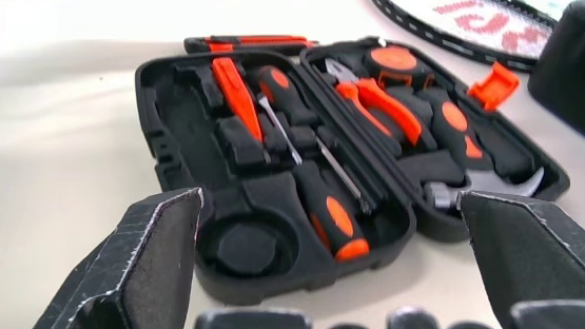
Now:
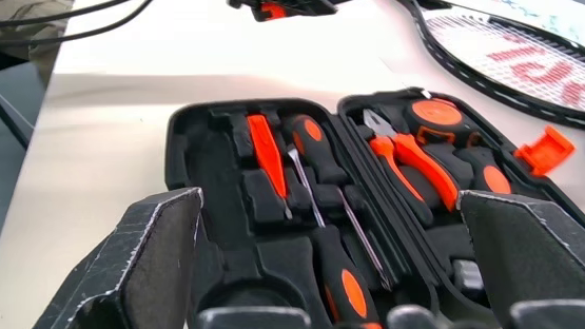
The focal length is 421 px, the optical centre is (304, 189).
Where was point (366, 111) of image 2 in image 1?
[327, 60]
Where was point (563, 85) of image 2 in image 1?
[502, 34]
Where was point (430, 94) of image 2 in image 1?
[386, 42]
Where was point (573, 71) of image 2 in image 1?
[510, 21]
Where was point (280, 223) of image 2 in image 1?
[260, 164]
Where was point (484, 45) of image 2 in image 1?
[428, 0]
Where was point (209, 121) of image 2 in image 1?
[174, 76]
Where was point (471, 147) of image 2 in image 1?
[428, 87]
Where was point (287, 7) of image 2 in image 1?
moved
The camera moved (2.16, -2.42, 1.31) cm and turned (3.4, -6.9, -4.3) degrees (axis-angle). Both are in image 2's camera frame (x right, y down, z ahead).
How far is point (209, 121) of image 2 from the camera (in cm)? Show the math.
Match in image 1: (174, 76)
Lens distortion: small
With the camera's turn undone = (174, 76) rotated by (-3.4, 6.9, 4.3) degrees = (237, 98)
Parallax in x = 237 - 209 = 28 px
Pixels from centre = 237 - 304 = -67 px
Depth = (focal length * move right - pixels from centre * move ahead) / parallax = (421 * 2.16 - (-67) * 1.31) / 28 = (909.36 - (-87.77)) / 28 = 997.13 / 28 = 35.6 cm
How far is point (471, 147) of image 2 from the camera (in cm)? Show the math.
Match in image 1: (428, 87)
Lens distortion: small
With the camera's turn undone = (428, 87) rotated by (-3.4, 6.9, 4.3) degrees = (490, 121)
Parallax in y = 121 - 147 = -26 px
Pixels from centre = 121 - 189 = -68 px
Depth = (focal length * move down - pixels from centre * move ahead) / parallax = (421 * (-2.42) - (-68) * 1.31) / (-26) = (-1018.82 - (-89.08)) / (-26) = -929.74 / (-26) = 35.8 cm
